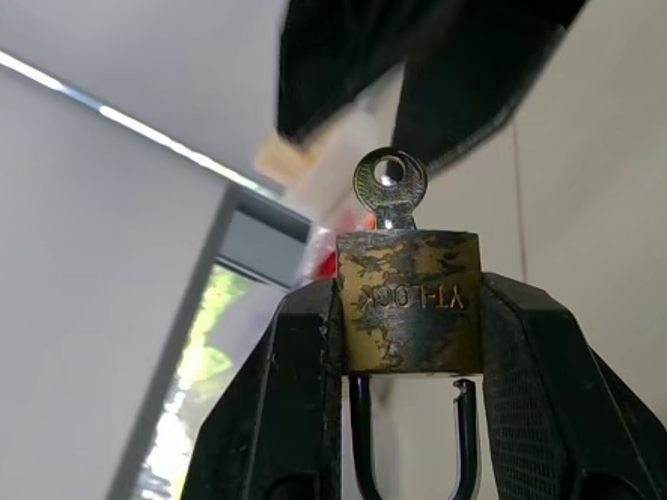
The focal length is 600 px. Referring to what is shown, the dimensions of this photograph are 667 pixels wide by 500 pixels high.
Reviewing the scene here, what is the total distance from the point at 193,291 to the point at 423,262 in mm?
870

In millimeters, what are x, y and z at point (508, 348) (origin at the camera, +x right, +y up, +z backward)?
(23, -13, -78)

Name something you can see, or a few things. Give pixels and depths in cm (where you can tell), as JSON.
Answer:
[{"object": "key", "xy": [389, 181], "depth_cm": 10.5}, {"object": "silvery shackle", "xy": [414, 490]}, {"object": "brass padlock", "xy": [410, 306], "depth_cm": 9.3}]

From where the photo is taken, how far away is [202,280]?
944mm

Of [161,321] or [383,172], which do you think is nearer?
[383,172]

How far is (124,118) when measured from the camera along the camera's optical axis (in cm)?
99.3

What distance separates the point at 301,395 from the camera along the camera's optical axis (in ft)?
0.218

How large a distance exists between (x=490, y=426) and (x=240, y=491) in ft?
0.143

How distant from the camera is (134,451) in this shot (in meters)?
0.773

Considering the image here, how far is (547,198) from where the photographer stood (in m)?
0.342

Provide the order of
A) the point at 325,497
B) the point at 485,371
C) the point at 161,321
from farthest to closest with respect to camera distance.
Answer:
1. the point at 161,321
2. the point at 485,371
3. the point at 325,497

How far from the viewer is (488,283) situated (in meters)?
0.092

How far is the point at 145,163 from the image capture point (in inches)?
38.43

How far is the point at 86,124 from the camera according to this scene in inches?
37.91

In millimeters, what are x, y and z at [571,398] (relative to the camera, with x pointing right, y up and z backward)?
(26, -16, -64)

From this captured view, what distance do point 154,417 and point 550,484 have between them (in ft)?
2.706

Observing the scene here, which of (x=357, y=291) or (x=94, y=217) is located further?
(x=94, y=217)

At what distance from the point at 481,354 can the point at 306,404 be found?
0.036 m
